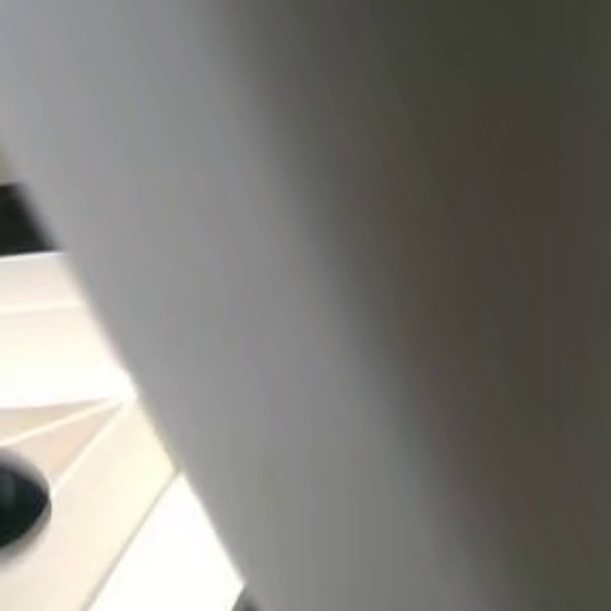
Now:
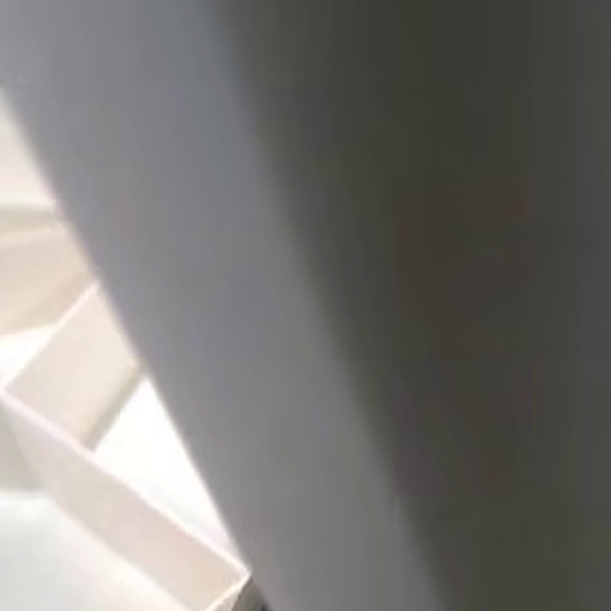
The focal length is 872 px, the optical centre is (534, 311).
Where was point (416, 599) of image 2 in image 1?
out of view
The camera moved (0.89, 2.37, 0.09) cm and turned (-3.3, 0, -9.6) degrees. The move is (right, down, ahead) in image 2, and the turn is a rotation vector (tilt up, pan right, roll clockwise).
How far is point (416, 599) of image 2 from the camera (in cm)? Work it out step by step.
In image 1: out of view, so can't triangulate
Estimated depth: about 5.9 cm
